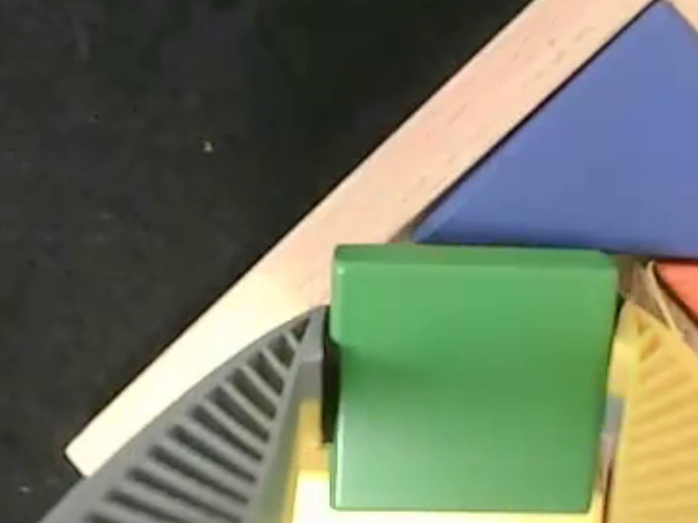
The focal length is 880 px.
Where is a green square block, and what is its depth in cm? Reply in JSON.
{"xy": [471, 415], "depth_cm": 11.9}
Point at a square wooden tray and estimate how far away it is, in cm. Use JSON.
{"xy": [450, 128], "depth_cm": 12.6}
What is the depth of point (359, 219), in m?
0.130
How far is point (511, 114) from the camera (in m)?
0.125
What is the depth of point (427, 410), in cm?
11.9
